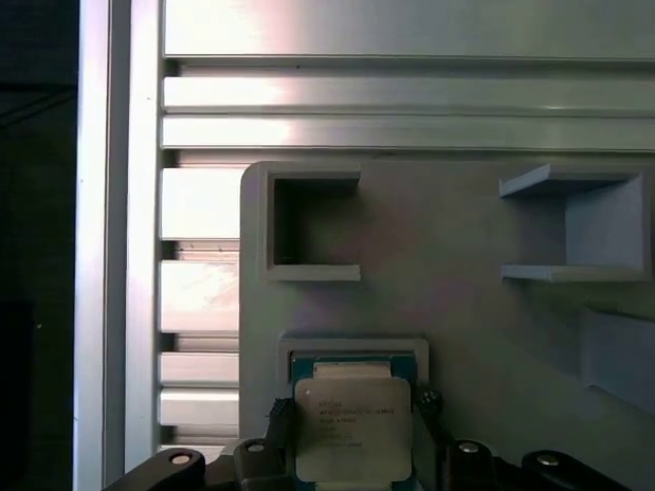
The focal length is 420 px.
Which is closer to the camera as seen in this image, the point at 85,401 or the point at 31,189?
the point at 85,401

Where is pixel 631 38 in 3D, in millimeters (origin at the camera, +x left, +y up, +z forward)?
(-131, 89, 180)

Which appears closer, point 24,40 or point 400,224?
point 400,224

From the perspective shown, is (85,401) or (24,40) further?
(24,40)

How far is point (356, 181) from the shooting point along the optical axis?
14.4 centimetres

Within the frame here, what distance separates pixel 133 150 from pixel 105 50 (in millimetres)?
46

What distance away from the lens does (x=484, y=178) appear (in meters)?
0.174

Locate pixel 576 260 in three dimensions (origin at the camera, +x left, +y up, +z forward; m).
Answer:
(-0.099, -0.006, 0.165)

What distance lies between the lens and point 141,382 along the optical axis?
18.0 cm

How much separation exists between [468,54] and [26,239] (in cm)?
116.2

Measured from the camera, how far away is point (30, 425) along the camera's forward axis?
1.006 metres

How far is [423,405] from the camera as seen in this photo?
0.145m

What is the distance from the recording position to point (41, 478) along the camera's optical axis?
1.001 m

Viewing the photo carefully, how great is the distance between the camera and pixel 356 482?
0.151 meters

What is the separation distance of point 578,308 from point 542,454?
0.084 meters

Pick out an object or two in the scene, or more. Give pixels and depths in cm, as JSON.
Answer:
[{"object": "cpu", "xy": [350, 429], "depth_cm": 15.1}]

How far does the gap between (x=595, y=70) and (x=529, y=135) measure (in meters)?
0.042

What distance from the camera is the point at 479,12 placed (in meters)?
0.181
